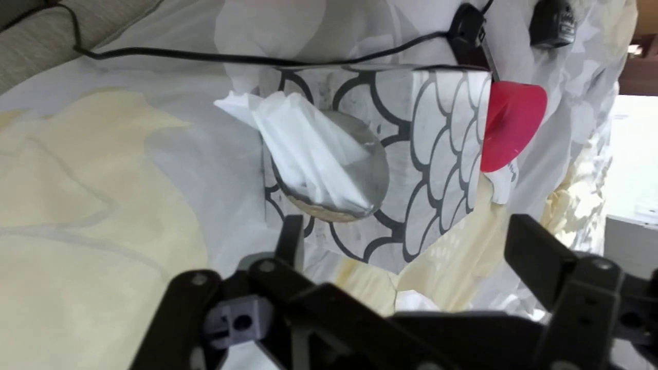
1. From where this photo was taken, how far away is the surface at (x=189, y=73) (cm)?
25.1
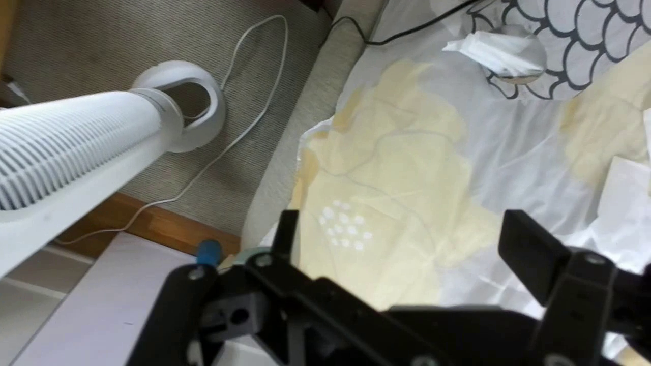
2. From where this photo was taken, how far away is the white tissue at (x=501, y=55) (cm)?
38.0
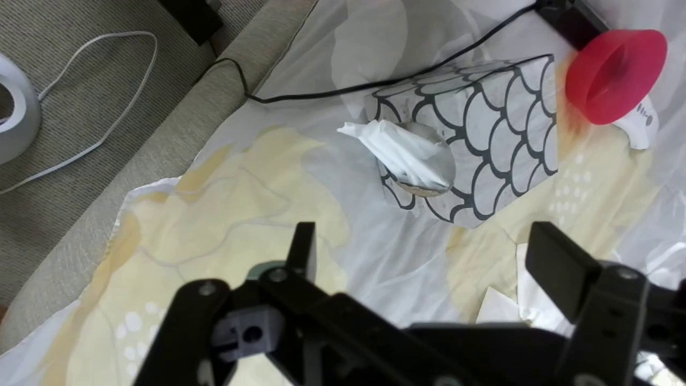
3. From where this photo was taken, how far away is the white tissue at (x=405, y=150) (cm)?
30.8
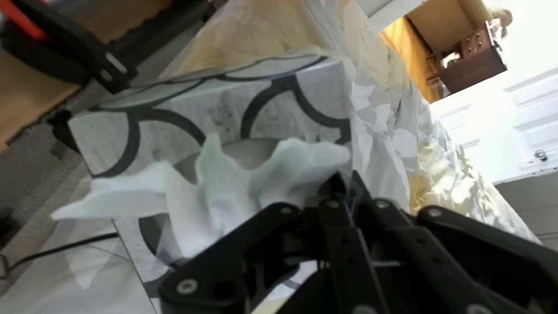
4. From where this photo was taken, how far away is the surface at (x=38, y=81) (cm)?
27.8
